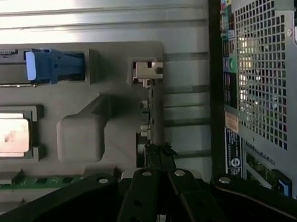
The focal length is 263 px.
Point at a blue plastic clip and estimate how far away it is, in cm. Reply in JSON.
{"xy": [54, 66], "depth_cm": 17.8}
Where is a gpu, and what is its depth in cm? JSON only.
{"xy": [145, 122], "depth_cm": 23.7}
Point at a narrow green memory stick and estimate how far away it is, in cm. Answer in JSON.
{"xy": [34, 181], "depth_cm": 29.4}
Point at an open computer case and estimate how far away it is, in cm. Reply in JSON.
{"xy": [260, 63], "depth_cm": 20.7}
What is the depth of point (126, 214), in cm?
7.6
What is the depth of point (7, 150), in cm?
28.9
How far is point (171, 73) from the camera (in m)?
0.315
